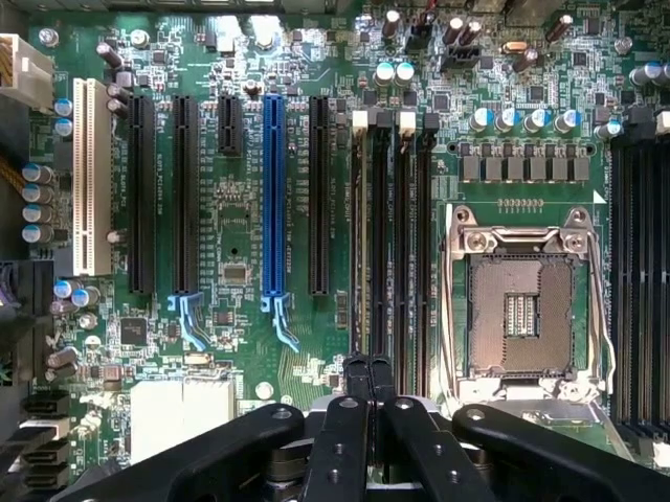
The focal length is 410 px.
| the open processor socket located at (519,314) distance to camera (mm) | 194 |
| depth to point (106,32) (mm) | 191 |
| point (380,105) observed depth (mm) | 194 |
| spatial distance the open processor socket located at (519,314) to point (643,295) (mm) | 60 |
